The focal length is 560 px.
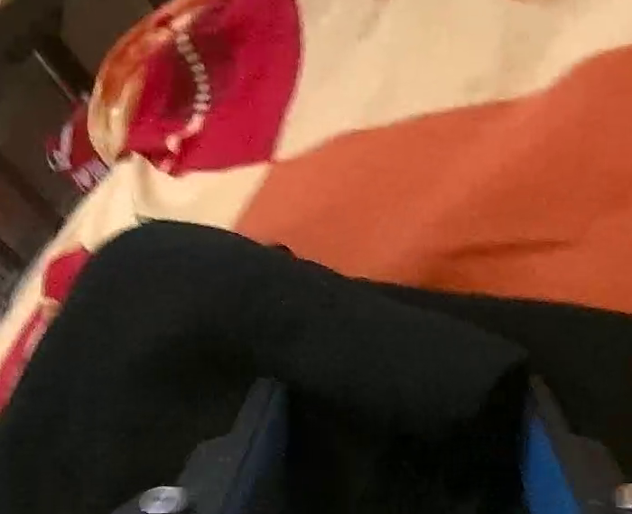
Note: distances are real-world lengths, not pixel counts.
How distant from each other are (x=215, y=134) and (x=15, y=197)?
4.180 feet

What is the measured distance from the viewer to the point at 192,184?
35.0 centimetres

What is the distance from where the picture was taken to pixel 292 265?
145mm

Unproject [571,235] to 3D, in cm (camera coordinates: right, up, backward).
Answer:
(8.0, 0.7, -16.3)

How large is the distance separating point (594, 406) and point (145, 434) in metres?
0.117

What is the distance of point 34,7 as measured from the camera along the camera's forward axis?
137.2 cm

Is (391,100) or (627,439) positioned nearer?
(627,439)

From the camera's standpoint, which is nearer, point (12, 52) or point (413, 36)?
point (413, 36)

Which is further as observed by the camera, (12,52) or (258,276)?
(12,52)

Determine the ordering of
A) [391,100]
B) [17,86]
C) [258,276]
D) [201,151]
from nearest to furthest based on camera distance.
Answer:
1. [258,276]
2. [391,100]
3. [201,151]
4. [17,86]

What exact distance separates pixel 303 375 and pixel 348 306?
0.063 ft

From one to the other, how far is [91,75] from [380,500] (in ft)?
8.231

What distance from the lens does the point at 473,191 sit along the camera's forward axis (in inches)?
7.61

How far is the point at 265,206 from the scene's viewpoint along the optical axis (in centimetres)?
28.4

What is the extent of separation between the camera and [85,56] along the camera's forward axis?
2.149 metres

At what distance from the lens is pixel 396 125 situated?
0.250 m

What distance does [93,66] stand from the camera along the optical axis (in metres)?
2.177

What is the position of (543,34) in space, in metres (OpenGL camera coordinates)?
(0.094, 0.095, -0.210)

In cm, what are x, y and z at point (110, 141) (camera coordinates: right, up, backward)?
(-24.6, 13.4, -62.1)

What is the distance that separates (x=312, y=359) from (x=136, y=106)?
1.428ft

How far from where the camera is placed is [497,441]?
113mm

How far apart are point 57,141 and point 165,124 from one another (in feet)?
4.636

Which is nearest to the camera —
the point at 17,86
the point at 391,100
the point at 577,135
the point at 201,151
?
the point at 577,135
